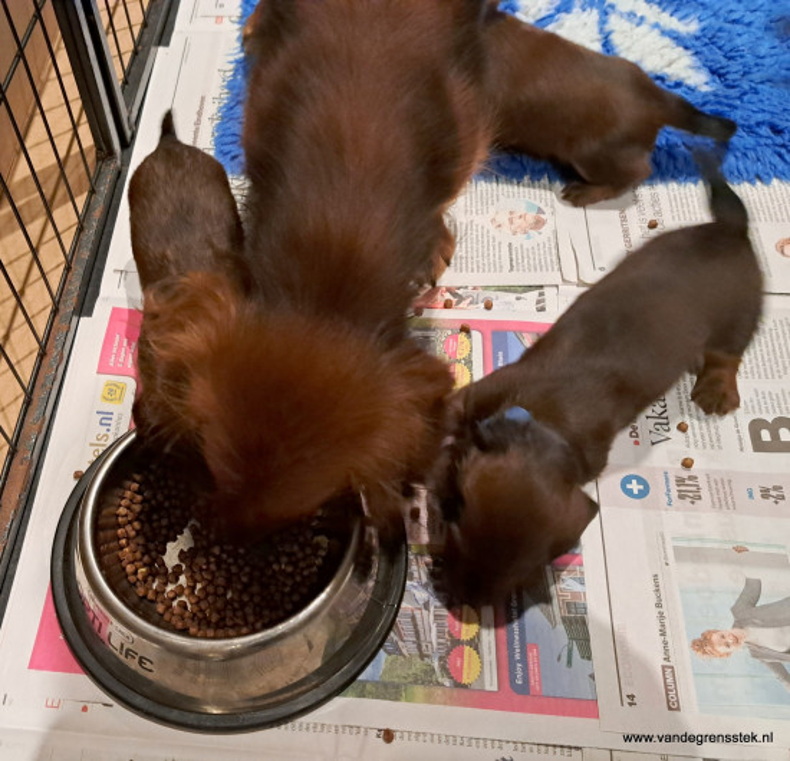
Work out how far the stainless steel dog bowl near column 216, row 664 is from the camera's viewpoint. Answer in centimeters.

68.7 cm.

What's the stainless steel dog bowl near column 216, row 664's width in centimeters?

18.8 cm.

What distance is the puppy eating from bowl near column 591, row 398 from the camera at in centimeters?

76.9 cm.

